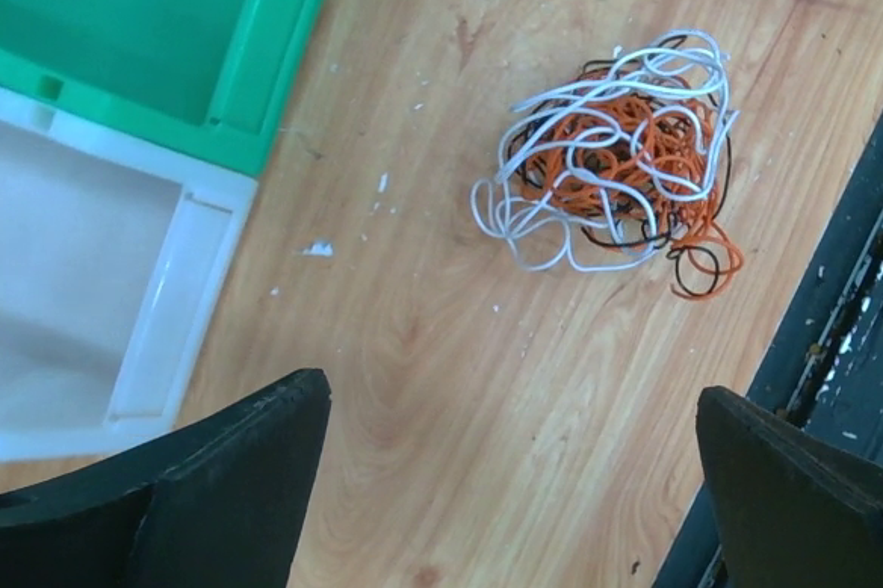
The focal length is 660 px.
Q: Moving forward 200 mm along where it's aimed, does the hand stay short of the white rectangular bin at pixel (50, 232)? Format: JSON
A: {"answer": false}
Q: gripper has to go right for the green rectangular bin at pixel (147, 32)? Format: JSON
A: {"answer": false}
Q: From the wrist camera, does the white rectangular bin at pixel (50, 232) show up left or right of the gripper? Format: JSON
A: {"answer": "left"}
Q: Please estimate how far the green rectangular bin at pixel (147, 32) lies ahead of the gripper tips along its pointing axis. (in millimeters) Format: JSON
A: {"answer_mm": 182}
